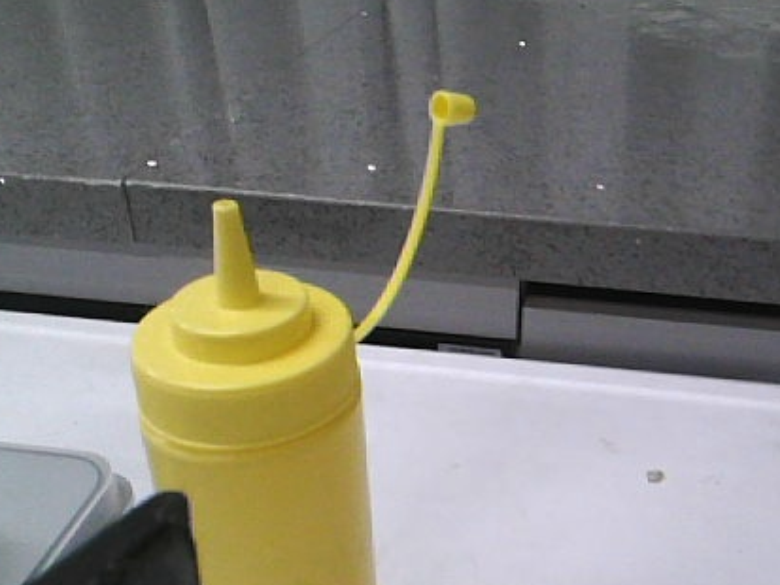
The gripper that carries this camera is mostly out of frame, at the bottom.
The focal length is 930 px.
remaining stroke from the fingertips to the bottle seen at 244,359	130 mm
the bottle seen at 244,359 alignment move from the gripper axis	75 mm left; 31 mm down
